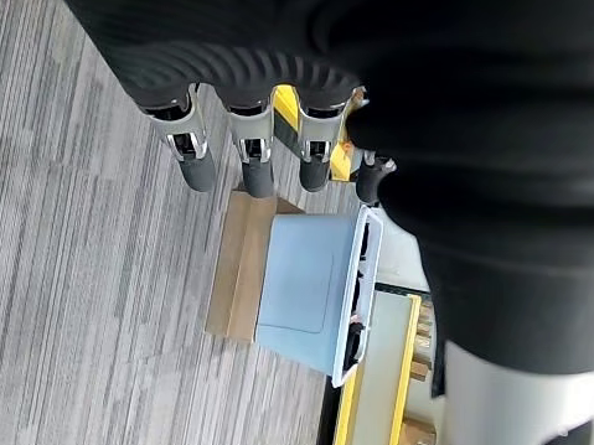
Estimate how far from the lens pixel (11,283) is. around 55.7 cm
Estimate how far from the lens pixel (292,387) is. around 161.6 cm
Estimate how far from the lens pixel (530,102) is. around 4.9 cm
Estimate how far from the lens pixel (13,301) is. around 56.1 cm
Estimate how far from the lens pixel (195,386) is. around 99.5 cm
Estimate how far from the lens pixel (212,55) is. around 8.6 cm
